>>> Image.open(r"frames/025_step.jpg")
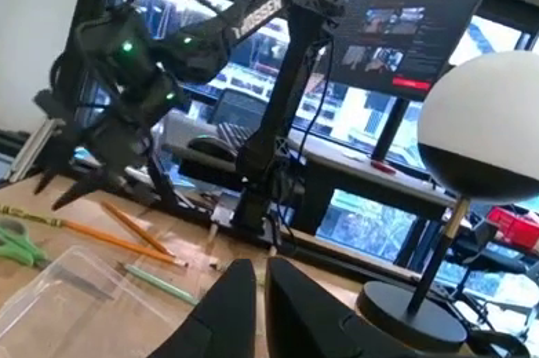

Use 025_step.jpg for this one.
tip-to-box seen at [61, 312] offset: left: 6 inches, down: 7 inches and forward: 10 inches
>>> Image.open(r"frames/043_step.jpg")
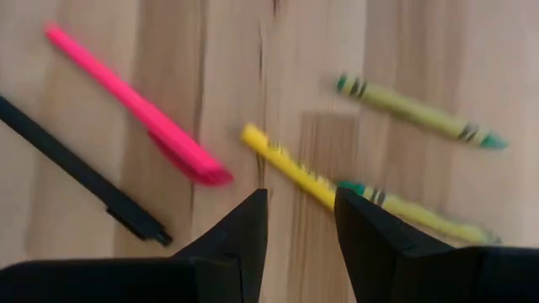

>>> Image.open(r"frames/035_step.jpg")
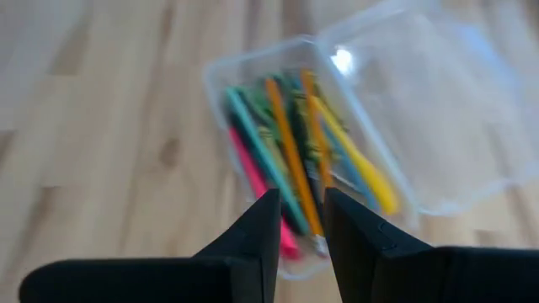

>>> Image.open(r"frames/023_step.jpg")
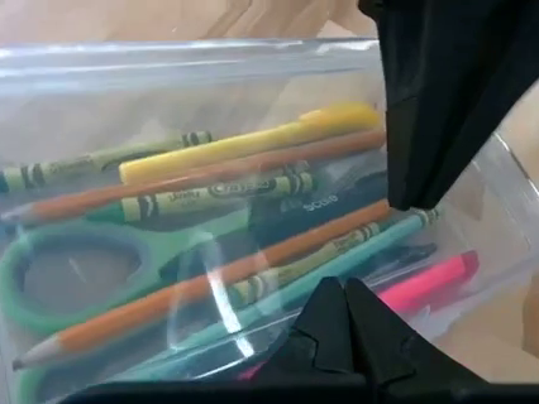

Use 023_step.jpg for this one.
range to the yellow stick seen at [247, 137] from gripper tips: 5 inches
